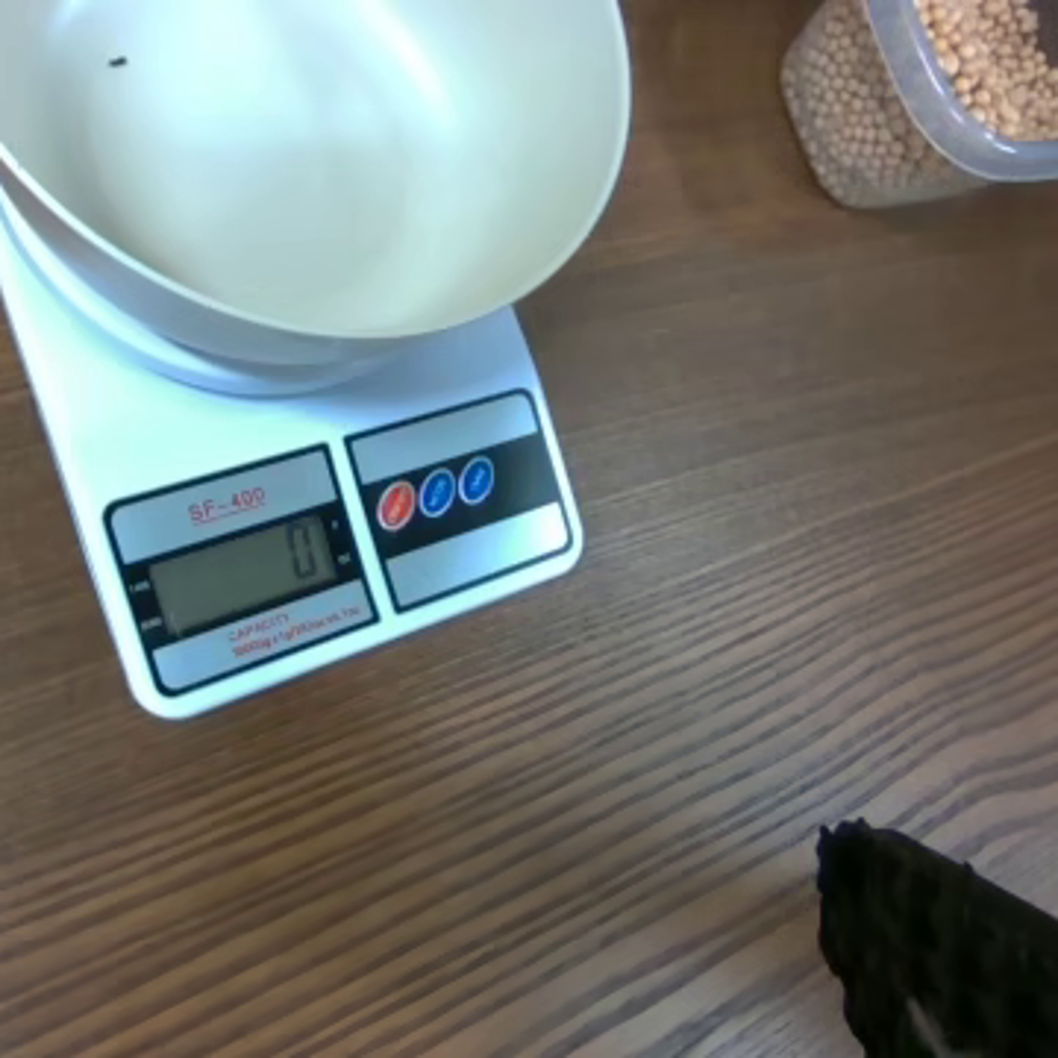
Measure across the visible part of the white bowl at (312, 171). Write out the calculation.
Real span ≈ 13.9 cm
Edge pixels: (4, 182), (612, 182)
Span in the image = 612 − 4 = 608 px
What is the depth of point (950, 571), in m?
0.394
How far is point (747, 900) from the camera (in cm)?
33.1
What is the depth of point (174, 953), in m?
0.262
